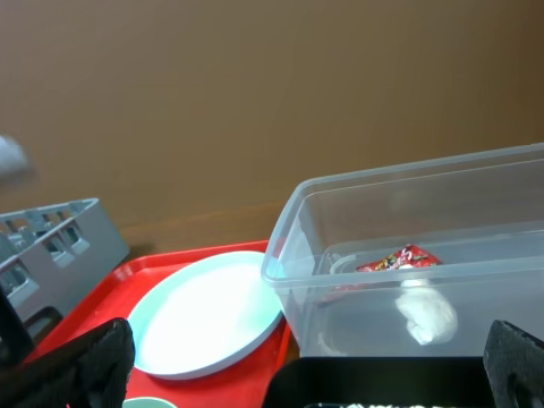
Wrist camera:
Relative to the end effector, the plate @ (205, 316) falls on the left.
Ignoring sideways offset, the plate @ (205, 316) is ahead of the fingertips along the gripper's pointing direction by 23.9 cm.
